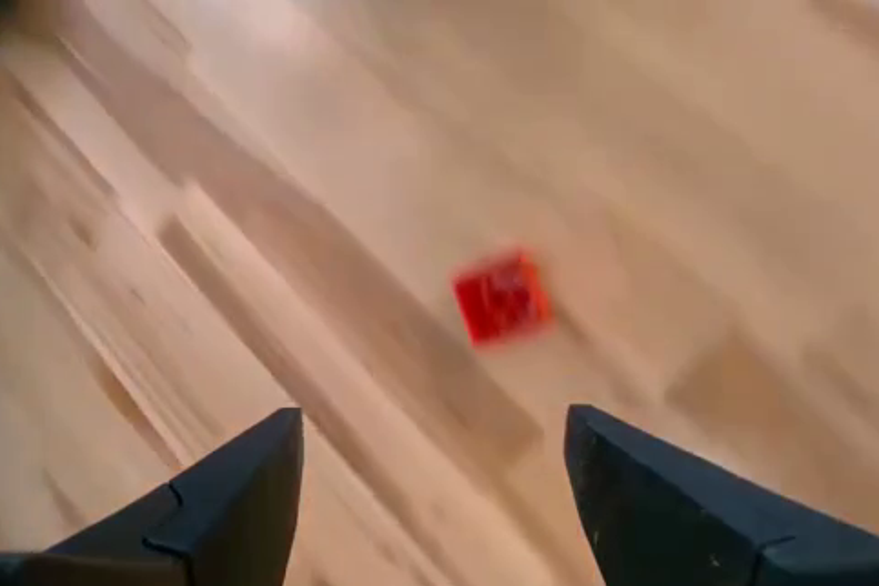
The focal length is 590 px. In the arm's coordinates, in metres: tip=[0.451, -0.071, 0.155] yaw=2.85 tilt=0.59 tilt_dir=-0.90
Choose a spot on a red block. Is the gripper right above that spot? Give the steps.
Red block: pixel (505, 306)
Where the gripper would land: (590, 362)
Error right in the image ≈ -0.031 m
Error up in the image ≈ 0.023 m
Image right, in the arm's axes = (cos(yaw), sin(yaw)) = (cos(2.85), sin(2.85)) = (-0.958, 0.287)
Image up, in the arm's axes = (-sin(yaw), cos(yaw)) = (-0.287, -0.958)
Move = error right · image right + error up · image up = -0.031 · (-0.958, 0.287) + 0.023 · (-0.287, -0.958) = (0.023, -0.031) m
New position = tip + move = (0.451, -0.071) + (0.023, -0.031) = (0.474, -0.102) m
Distance to move = √(0.023² + (-0.031)²) = 0.039 m
Lined up (within 0.02 m)? 0.039 ≥ 0.02, so no
